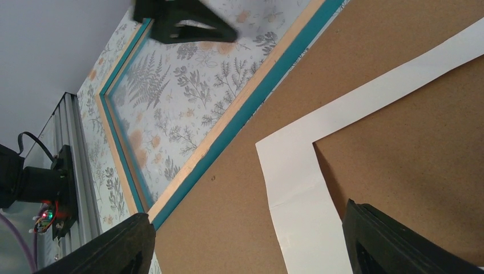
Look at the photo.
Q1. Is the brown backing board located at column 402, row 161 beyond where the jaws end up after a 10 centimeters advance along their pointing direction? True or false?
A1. False.

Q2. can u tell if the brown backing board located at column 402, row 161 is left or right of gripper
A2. Right.

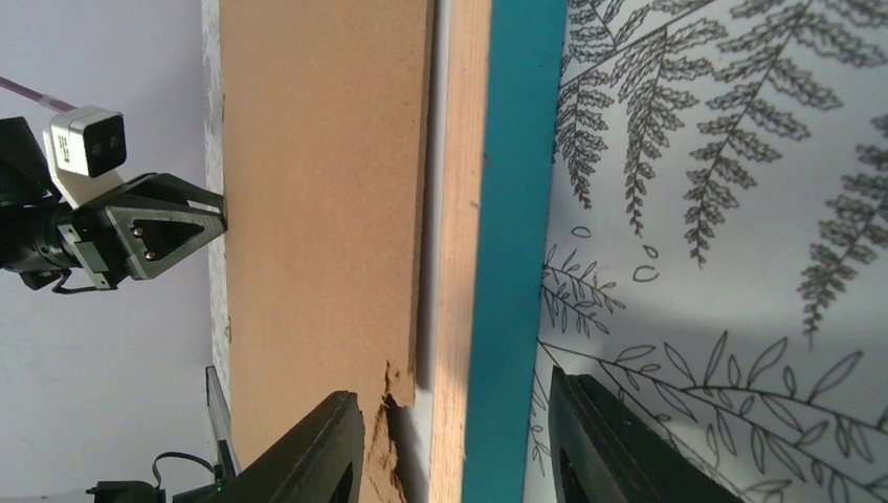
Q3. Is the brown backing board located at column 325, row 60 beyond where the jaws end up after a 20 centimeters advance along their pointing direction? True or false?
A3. False.

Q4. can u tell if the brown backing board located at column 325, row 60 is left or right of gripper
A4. Left.

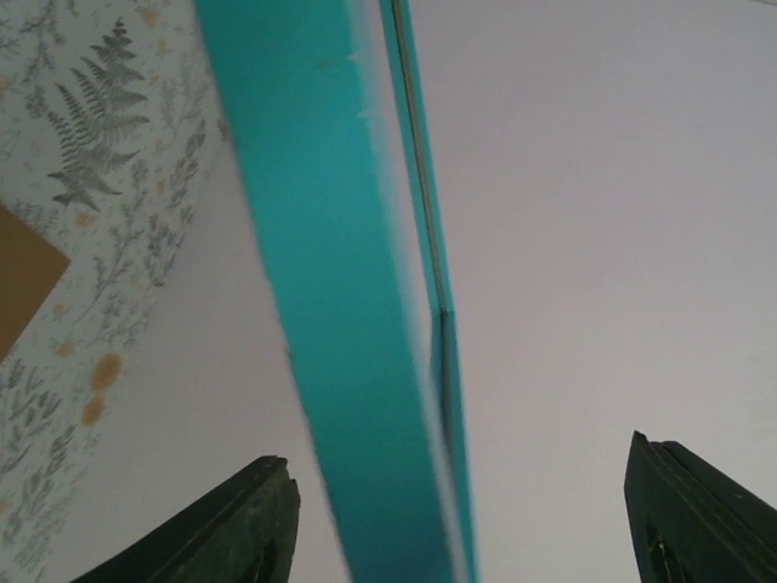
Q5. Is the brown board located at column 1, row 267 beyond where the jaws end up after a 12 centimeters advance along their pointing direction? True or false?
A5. True.

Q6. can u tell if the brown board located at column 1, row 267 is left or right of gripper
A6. Left.

